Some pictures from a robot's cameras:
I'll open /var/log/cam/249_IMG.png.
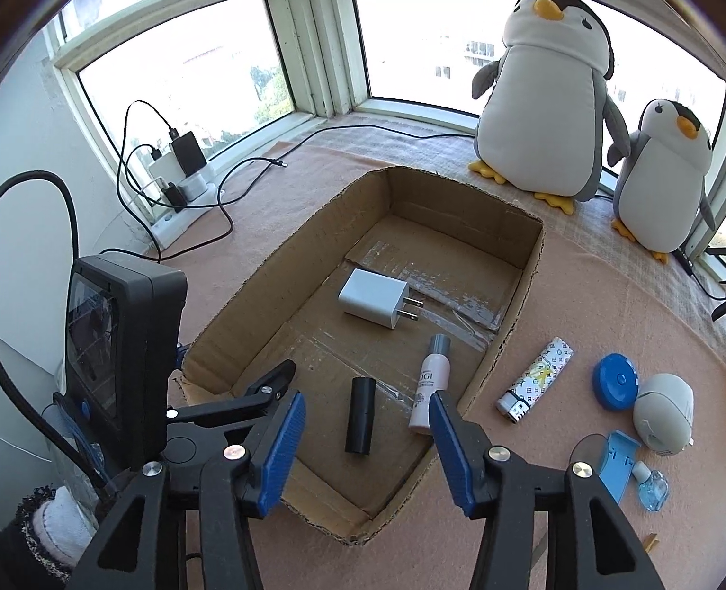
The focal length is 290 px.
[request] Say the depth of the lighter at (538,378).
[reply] 18.2 centimetres.
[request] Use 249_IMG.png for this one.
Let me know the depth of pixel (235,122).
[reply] 44.7 centimetres.
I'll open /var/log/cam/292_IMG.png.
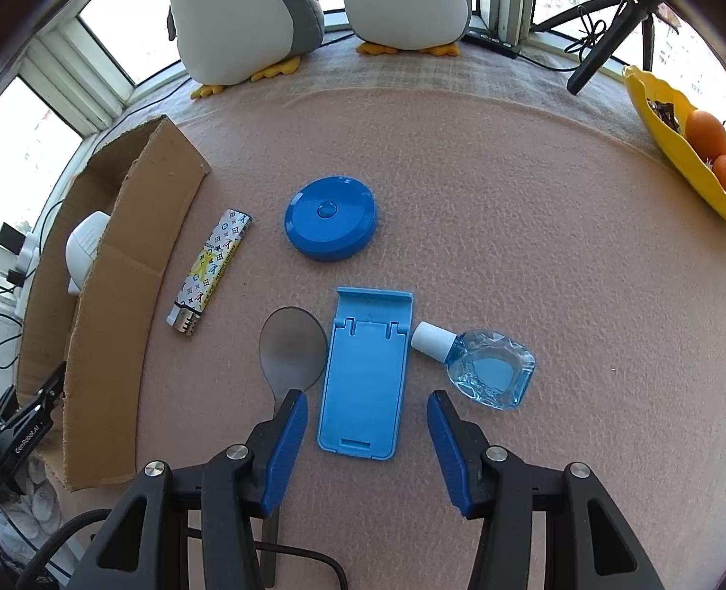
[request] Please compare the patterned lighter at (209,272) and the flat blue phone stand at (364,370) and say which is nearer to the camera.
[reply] The flat blue phone stand.
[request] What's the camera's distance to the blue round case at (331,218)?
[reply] 14.5 centimetres.
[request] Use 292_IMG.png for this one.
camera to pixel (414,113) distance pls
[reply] 18.2 centimetres.
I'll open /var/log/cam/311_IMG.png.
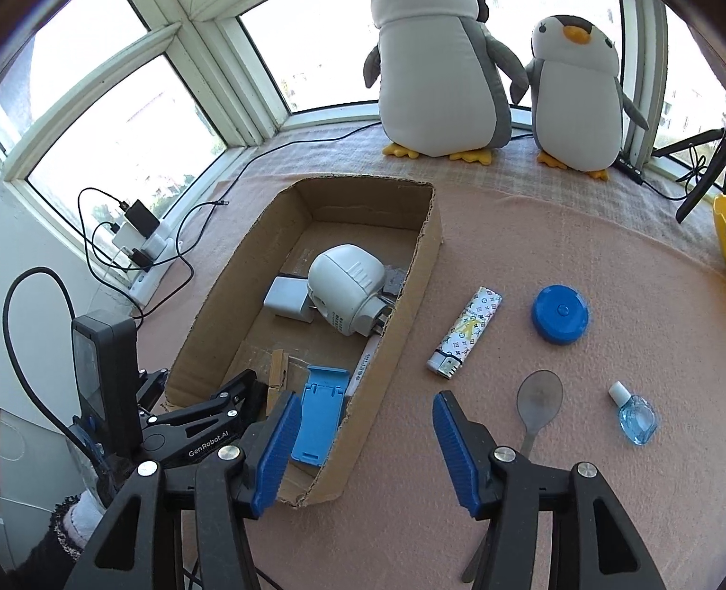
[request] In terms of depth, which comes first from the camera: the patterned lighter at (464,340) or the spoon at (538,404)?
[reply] The spoon.
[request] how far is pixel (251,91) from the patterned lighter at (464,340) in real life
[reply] 61.3 centimetres.
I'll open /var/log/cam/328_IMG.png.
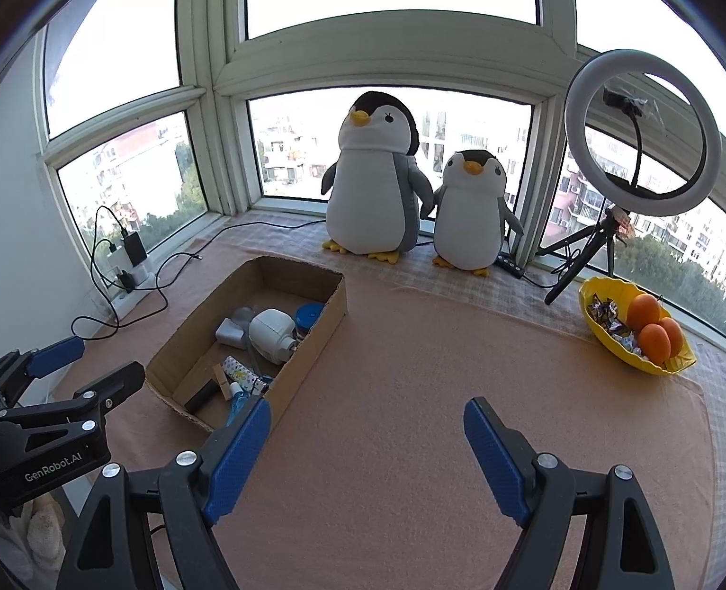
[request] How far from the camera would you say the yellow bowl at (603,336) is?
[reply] 32.1 centimetres.
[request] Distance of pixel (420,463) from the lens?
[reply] 25.9 centimetres.
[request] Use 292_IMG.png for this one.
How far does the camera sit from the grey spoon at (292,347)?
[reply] 13.6 centimetres.
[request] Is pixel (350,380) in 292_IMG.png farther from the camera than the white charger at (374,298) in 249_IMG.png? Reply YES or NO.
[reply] NO.
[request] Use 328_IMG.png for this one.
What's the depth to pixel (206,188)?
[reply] 67.1 centimetres.
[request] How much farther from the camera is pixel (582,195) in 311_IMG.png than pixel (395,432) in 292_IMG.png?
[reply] 14.1 centimetres.
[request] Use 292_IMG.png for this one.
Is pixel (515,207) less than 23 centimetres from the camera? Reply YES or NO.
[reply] YES.
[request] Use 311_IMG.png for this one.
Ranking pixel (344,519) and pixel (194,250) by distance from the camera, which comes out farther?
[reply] Pixel (194,250).
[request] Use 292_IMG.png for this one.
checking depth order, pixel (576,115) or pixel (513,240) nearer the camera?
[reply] Pixel (513,240).
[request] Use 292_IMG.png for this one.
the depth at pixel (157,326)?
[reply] 16.1 centimetres.
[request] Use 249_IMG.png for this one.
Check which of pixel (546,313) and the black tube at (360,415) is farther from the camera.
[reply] Pixel (546,313).
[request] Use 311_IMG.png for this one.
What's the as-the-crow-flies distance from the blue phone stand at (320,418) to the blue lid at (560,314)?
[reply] 20.3 centimetres.
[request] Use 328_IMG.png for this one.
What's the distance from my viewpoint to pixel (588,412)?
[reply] 27.6 centimetres.
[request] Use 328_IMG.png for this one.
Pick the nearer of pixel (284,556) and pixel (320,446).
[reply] Pixel (284,556).
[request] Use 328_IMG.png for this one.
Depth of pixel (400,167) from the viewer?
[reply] 44.7 centimetres.
